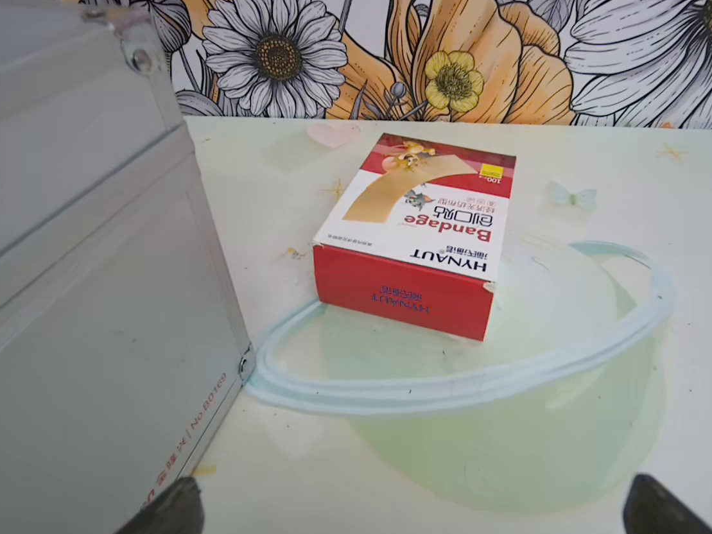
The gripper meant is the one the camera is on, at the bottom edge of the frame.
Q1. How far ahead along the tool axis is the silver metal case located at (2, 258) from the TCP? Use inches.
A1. ~1.0 inches

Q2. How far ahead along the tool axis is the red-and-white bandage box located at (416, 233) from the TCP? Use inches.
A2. ~6.4 inches

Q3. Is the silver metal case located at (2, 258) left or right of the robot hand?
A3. Left

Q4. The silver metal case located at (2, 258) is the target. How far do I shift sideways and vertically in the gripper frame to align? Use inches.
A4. Left 3.7 inches, up 1.7 inches

